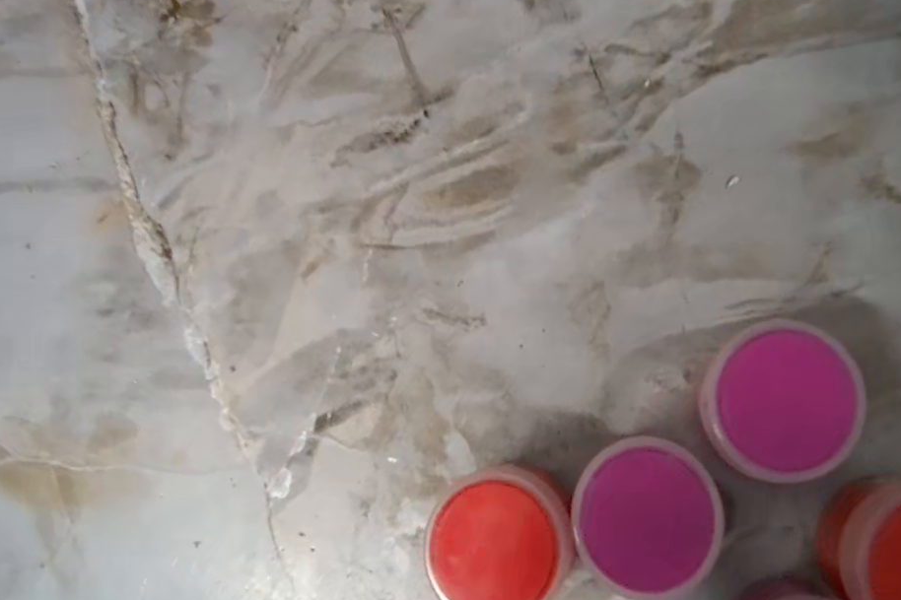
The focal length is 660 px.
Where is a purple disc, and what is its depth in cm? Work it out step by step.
Pixel: (644, 525)
Opposite edges: (578, 520), (715, 520)
Size in the image = 715 - 578 = 137 px
Physical size ≈ 3.0 cm
Distance from the camera = focal length · physical size / size in the image = 660 · 3.0 / 137 = 14.5 cm
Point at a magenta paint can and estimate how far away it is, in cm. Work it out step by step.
Pixel: (782, 390)
Opposite edges: (708, 367), (857, 437)
Size in the image = √((857 - 708)² + (437 - 367)²) = 165 px
Physical size ≈ 3.4 cm
Distance from the camera = focal length · physical size / size in the image = 660 · 3.4 / 165 = 13.6 cm
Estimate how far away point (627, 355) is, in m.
0.184
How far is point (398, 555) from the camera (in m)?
0.187
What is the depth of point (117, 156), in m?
0.215
